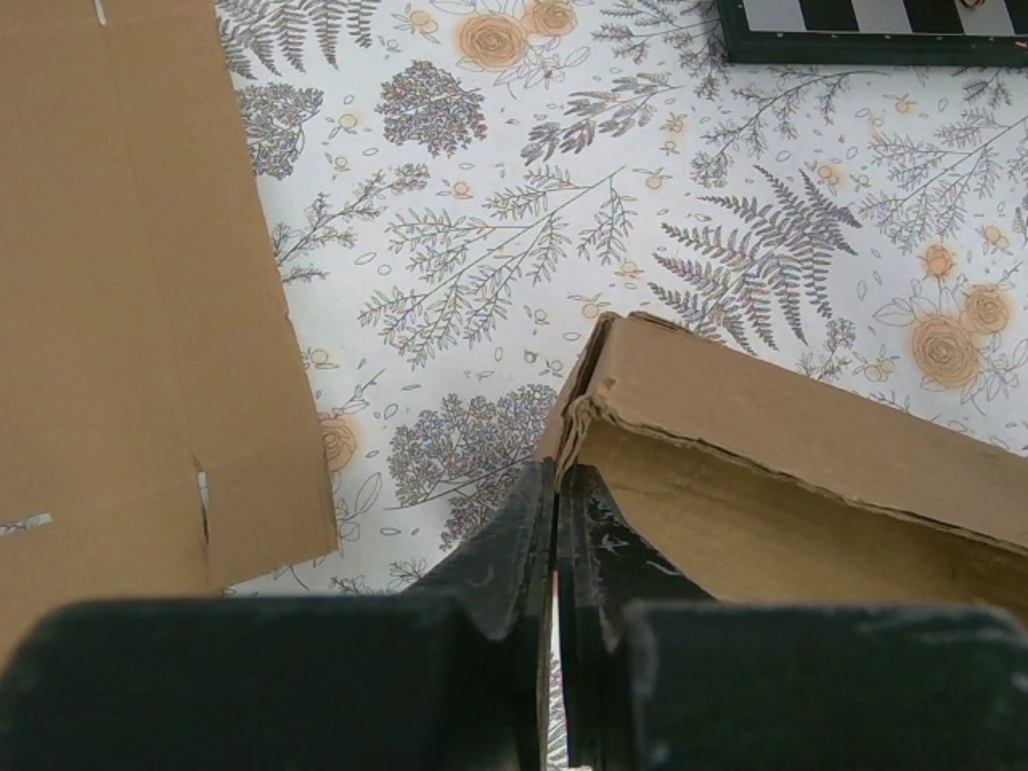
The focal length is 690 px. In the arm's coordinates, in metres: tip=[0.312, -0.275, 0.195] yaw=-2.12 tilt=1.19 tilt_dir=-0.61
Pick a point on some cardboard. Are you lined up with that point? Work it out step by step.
Cardboard: at (98, 370)
Spot straight below the gripper: (511, 553)
Gap right in the picture ≈ -0.192 m
Gap up in the picture ≈ 0.078 m
Picture right, in the arm's axes = (cos(yaw), sin(yaw)) = (cos(-2.12), sin(-2.12)) = (-0.522, -0.853)
Picture up, in the arm's axes = (-sin(yaw), cos(yaw)) = (0.853, -0.522)
Move = gap right × picture right + gap up × picture up = -0.192 × (-0.522, -0.853) + 0.078 × (0.853, -0.522) = (0.167, 0.123) m
Target = tip + move = (0.312, -0.275) + (0.167, 0.123) = (0.479, -0.152) m
Distance to move = √(0.167² + 0.123²) = 0.207 m
Lined up (within 0.02 m)? 0.207 ≥ 0.02, so no
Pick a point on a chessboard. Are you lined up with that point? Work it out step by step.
Chessboard: at (962, 32)
Spot straight below the gripper: (511, 553)
Gap right in the picture ≈ 0.269 m
Gap up in the picture ≈ 0.318 m
Picture right, in the arm's axes = (cos(yaw), sin(yaw)) = (cos(-2.12), sin(-2.12)) = (-0.522, -0.853)
Picture up, in the arm's axes = (-sin(yaw), cos(yaw)) = (0.853, -0.522)
Move = gap right × picture right + gap up × picture up = 0.269 × (-0.522, -0.853) + 0.318 × (0.853, -0.522) = (0.131, -0.395) m
Target = tip + move = (0.312, -0.275) + (0.131, -0.395) = (0.443, -0.670) m
Distance to move = √(0.131² + (-0.395)²) = 0.416 m
Lined up (within 0.02 m)? 0.416 ≥ 0.02, so no
